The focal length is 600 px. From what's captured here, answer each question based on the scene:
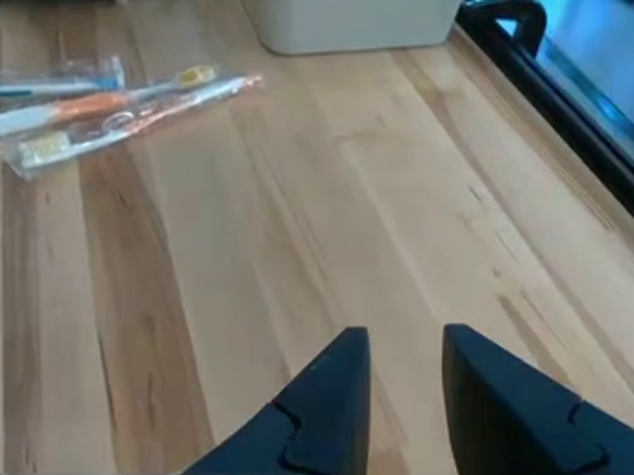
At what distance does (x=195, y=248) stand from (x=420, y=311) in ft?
0.451

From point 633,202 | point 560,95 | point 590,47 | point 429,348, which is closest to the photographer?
point 429,348

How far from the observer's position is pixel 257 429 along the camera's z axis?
0.067 metres

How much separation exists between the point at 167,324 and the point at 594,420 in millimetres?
279

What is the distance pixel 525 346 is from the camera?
33.3 cm

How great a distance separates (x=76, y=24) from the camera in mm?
511

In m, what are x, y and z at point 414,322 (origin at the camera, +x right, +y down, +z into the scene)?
(0.056, 0.048, 0.337)

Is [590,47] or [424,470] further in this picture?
[590,47]

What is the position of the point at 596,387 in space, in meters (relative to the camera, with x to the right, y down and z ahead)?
(0.154, 0.083, 0.319)

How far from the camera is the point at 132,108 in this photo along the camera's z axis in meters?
0.439

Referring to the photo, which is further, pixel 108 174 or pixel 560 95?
pixel 560 95

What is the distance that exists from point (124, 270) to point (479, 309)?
205 mm

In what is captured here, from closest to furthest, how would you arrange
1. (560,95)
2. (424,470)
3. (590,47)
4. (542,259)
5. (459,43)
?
1. (424,470)
2. (542,259)
3. (560,95)
4. (459,43)
5. (590,47)

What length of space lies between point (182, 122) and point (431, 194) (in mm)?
186

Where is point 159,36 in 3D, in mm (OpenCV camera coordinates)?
(-131, -169, 513)

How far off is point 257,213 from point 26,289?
0.137 meters

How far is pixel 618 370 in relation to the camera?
327 mm

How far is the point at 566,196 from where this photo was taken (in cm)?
42.5

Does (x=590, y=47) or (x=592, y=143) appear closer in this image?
(x=592, y=143)

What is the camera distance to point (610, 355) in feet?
1.093

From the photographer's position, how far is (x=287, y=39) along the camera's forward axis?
50.3cm

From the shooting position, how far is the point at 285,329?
0.327 metres

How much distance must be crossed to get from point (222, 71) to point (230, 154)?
0.337 feet
